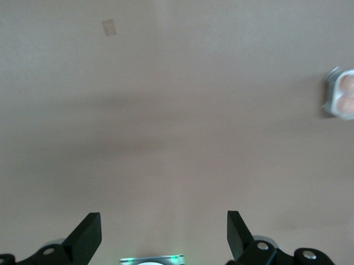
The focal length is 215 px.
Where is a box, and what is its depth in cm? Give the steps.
Location: (338, 93)
Endpoints: (337, 66), (337, 117)
Apparent size = 117 − 66 = 51 px
Real size ≈ 11.2 cm
Distance = focal length × real size / apparent size = 215 × 11.2 / 51 = 47.2 cm
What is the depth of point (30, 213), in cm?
59.1
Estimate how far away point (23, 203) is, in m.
0.579
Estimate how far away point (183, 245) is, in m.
0.641
